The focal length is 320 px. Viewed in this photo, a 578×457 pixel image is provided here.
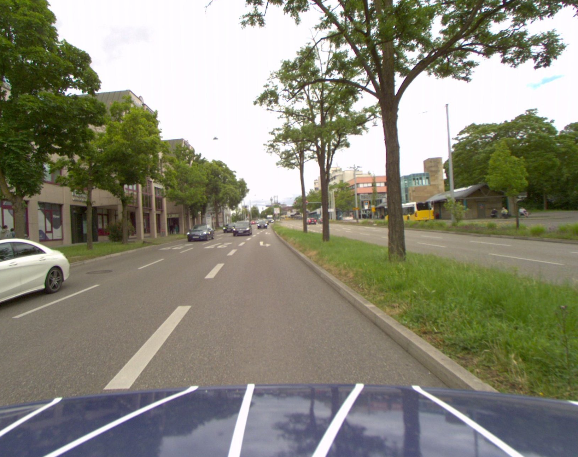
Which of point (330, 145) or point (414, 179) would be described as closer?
point (330, 145)

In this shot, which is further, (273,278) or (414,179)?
(414,179)

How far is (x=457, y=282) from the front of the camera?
20.9ft

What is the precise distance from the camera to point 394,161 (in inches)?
352

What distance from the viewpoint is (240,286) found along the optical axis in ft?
27.1

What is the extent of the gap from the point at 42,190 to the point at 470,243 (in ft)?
70.1

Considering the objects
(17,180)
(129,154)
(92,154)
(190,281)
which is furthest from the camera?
(129,154)

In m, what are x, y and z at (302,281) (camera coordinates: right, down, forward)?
(0.30, 1.42, 8.88)

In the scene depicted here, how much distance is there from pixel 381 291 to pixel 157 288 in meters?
5.59

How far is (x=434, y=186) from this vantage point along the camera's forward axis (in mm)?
65570

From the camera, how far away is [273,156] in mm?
18996

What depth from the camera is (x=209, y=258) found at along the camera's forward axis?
14.7m

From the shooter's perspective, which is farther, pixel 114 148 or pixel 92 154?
pixel 114 148

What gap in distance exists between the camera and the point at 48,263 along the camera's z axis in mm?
7104

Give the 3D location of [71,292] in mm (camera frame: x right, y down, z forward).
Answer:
(-5789, 1701, 7914)

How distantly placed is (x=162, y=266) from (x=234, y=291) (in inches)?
246

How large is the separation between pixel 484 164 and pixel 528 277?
127 ft

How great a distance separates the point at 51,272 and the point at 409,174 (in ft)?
225

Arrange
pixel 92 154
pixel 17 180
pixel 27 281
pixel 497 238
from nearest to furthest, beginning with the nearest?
pixel 27 281, pixel 17 180, pixel 92 154, pixel 497 238

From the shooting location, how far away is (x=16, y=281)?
6025mm

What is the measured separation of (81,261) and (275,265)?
8.64 m

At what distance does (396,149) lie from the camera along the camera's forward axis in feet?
29.6

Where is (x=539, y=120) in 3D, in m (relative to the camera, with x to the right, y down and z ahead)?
(27.43, -12.01, 39.24)
